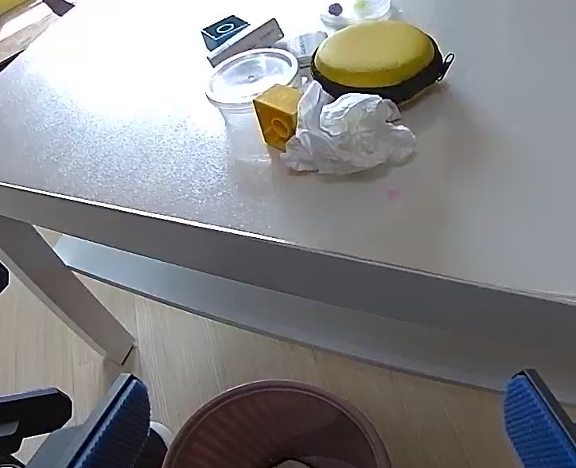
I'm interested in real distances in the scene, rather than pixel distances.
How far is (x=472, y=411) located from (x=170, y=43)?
0.56 m

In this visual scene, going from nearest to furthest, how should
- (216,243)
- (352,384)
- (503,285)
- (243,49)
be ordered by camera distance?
1. (503,285)
2. (216,243)
3. (243,49)
4. (352,384)

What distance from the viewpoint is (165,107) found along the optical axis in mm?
339

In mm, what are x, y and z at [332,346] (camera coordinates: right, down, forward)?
(42, 107, 456)

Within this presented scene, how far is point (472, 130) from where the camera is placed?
25.6 centimetres

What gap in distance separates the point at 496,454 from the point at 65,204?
1.825 ft

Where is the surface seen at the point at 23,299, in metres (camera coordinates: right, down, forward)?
(-0.541, 0.128, 0.890)

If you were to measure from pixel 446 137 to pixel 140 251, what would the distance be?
0.20m

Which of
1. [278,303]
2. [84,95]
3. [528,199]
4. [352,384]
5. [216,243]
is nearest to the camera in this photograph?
[528,199]

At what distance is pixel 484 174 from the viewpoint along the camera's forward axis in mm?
235

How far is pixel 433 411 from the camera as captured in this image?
59.2 cm

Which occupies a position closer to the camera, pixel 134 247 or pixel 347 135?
pixel 347 135

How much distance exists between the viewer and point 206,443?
1.508ft

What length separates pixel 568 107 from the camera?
25.4cm

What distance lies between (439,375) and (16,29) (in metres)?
2.48

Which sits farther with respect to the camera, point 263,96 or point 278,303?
point 278,303

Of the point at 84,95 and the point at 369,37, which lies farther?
the point at 84,95

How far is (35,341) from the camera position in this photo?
81.6 centimetres

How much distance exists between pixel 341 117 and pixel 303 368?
510 millimetres

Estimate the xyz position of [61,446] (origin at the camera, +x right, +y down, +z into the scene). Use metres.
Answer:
(-0.046, 0.042, 0.084)

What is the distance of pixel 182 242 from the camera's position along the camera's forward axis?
0.901 feet

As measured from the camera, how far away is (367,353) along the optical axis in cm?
44.3

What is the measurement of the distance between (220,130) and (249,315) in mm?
242
